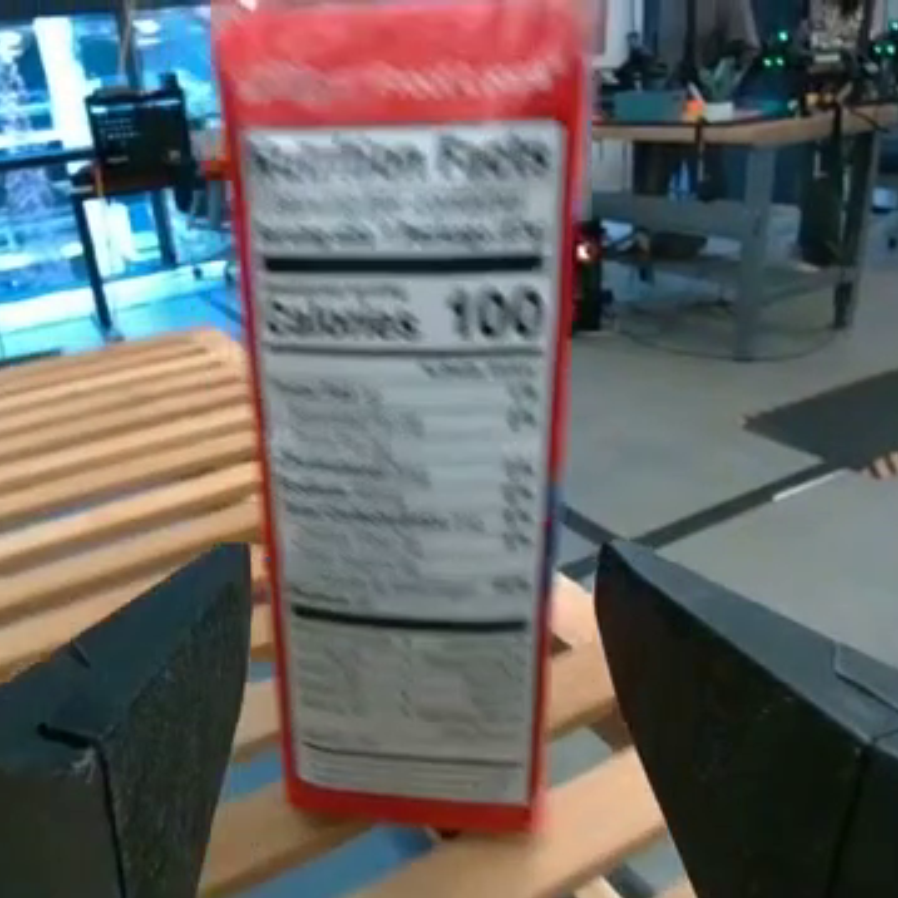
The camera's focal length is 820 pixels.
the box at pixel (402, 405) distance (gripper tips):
2.6 cm
